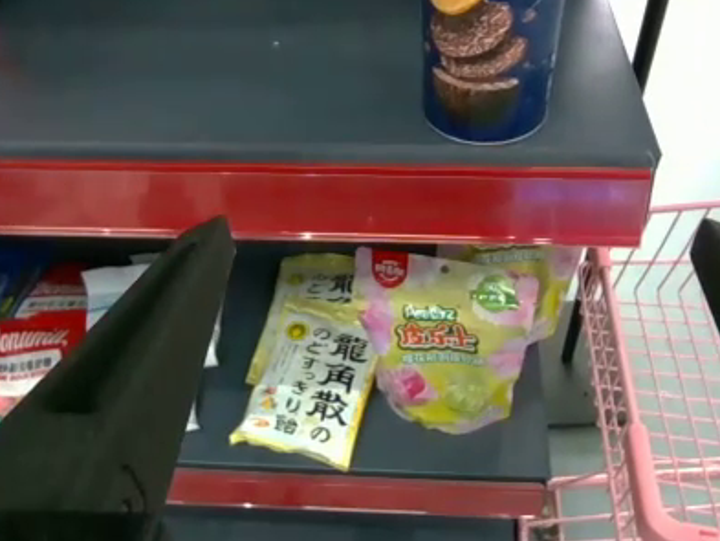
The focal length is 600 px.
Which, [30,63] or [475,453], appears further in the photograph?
[475,453]

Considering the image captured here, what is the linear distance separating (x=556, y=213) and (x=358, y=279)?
30.2 centimetres

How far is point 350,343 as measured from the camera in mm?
695

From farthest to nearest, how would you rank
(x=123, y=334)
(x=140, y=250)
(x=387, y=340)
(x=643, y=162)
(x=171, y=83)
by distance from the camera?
(x=140, y=250), (x=387, y=340), (x=171, y=83), (x=643, y=162), (x=123, y=334)

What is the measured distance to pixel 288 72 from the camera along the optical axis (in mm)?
355

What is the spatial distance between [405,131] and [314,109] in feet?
0.182

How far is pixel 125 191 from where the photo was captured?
0.319 metres

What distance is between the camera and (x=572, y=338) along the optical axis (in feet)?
3.865

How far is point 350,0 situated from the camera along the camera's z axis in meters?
0.422

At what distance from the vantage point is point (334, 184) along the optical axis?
0.299 meters

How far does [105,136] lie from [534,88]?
22.0 centimetres

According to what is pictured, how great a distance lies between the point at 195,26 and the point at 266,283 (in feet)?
1.401

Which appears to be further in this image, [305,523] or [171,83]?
[305,523]

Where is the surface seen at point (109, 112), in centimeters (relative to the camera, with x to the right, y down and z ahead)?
(-13.7, -8.7, 34.1)

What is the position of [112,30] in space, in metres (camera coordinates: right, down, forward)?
(-0.167, -0.163, 0.419)

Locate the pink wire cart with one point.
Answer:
[643,461]

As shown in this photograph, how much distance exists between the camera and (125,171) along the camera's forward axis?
1.032 ft

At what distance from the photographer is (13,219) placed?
337 mm
